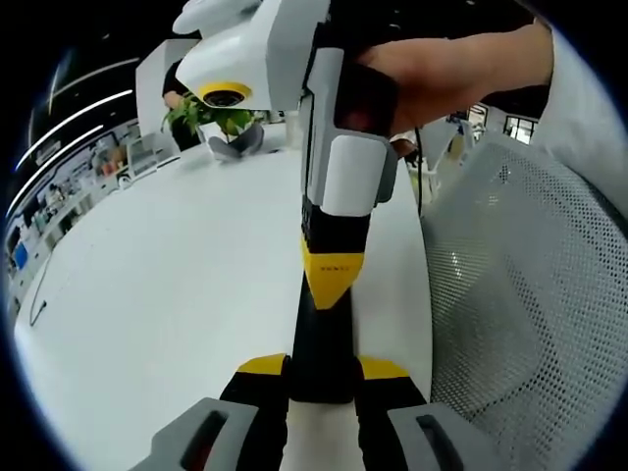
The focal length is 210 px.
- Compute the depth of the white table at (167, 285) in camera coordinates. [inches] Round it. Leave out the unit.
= 7
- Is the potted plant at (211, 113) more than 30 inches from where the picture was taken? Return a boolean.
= False
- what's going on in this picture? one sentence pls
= A fisheye view over a white table in an office or lab, where a gripper with yellow-tipped fingers is at a long black object and a hand is holding another grey, black and yellow device at its far end.
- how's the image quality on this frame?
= Strong fisheye distortion, dark corners, slightly soft
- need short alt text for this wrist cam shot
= Two yellow-tipped grippers and a black object over a white table
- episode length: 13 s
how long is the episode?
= 13 s
